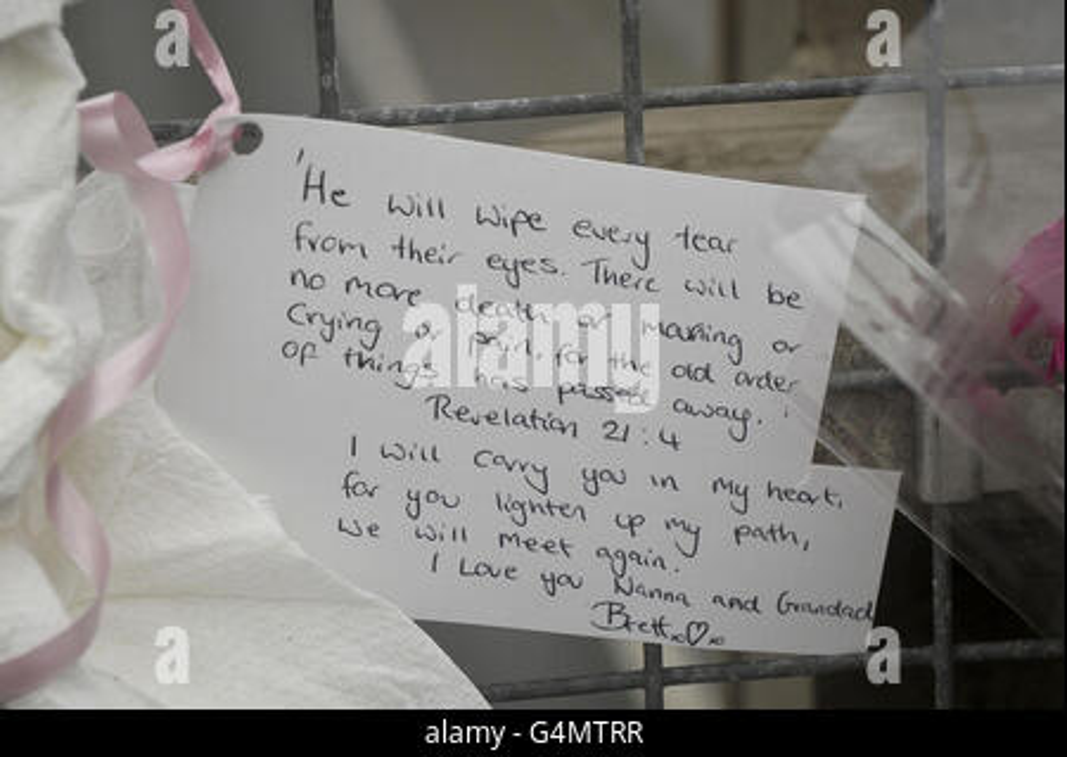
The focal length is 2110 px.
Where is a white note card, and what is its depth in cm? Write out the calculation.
Location: (529, 387)
Endpoints: (195, 259), (885, 516)
Apparent size = √((885 − 195)² + (516 − 259)²) = 736 px
Real size ≈ 14.8 cm
Distance = focal length × real size / apparent size = 2110 × 14.8 / 736 = 42.4 cm
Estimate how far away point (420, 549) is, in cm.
42.6
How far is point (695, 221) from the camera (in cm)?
42.2
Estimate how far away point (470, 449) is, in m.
0.425
